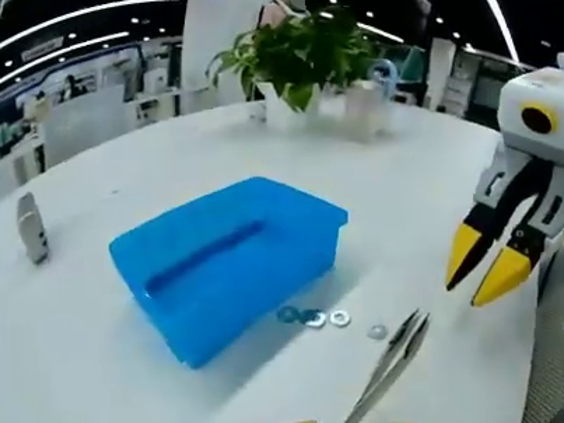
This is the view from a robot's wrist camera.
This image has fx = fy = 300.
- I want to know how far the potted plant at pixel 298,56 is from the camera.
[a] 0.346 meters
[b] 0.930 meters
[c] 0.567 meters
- [c] 0.567 meters
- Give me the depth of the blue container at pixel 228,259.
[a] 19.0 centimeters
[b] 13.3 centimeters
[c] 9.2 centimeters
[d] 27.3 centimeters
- [d] 27.3 centimeters
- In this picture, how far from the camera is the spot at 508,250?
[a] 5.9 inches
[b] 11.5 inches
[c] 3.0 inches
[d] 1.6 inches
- [a] 5.9 inches
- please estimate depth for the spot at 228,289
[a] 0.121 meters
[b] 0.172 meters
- [b] 0.172 meters
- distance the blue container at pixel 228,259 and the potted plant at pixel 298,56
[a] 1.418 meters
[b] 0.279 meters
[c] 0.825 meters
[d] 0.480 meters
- [d] 0.480 meters
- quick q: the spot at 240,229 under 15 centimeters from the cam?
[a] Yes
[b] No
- [b] No
